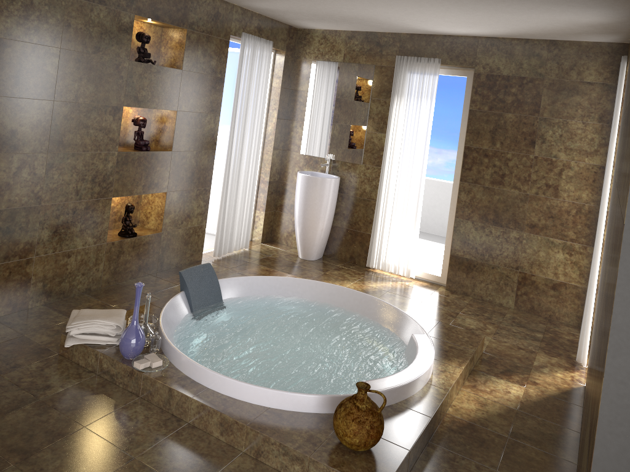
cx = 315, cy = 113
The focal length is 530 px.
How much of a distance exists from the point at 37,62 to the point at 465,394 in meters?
3.40

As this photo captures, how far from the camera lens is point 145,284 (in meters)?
4.32

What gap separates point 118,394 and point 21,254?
131 centimetres

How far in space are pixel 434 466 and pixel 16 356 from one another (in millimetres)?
2313

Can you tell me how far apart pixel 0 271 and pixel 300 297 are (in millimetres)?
2124

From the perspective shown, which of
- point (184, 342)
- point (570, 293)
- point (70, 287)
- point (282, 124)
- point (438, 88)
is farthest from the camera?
point (438, 88)

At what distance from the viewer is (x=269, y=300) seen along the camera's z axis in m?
4.09

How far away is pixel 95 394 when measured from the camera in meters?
2.73

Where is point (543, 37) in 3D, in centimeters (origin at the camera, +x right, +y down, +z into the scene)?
(207, -69, 482)

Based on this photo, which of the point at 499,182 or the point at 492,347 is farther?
the point at 499,182

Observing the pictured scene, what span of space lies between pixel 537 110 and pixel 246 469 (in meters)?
3.81

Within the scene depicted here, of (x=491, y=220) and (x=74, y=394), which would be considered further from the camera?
(x=491, y=220)

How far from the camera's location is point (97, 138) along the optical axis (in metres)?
3.94

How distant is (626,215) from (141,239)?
3.96 meters

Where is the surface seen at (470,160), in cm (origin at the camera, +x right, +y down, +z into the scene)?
(151, 45, 515)

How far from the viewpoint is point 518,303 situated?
4872mm

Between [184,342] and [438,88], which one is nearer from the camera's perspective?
[184,342]

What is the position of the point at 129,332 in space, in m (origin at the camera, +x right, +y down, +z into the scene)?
(-1.00, 1.18, 2.87)

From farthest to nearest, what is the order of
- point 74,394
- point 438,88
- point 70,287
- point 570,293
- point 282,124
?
point 438,88, point 282,124, point 570,293, point 70,287, point 74,394

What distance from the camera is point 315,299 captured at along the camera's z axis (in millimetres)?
4233

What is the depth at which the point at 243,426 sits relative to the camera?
8.00 feet

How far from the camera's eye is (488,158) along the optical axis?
5067mm

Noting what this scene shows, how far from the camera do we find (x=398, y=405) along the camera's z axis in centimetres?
276
